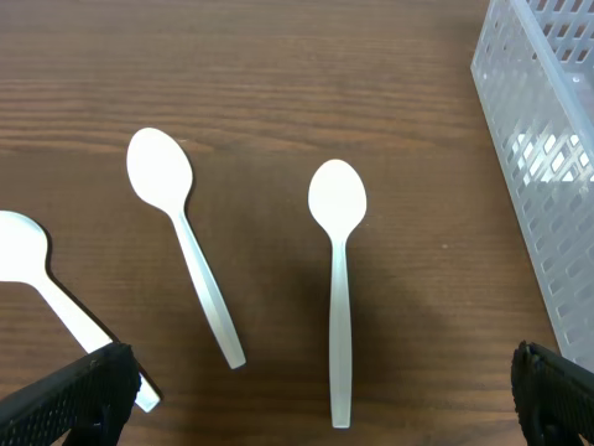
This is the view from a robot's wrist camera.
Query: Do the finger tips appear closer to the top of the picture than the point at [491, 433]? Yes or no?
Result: yes
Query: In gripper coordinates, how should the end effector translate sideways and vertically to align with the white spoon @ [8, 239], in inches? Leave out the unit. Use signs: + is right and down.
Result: [-7.2, 1.5]
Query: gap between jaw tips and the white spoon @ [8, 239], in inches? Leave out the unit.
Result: 9.1
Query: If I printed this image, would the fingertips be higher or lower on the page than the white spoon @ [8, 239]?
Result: lower
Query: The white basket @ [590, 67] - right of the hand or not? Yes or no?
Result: yes
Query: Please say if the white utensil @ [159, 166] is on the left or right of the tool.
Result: left
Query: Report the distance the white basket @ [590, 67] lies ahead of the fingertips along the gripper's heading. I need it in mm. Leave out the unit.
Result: 294
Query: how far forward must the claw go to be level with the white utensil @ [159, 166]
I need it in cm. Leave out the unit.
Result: 18.2
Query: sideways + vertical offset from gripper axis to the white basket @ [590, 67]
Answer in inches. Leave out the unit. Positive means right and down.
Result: [9.1, -1.7]
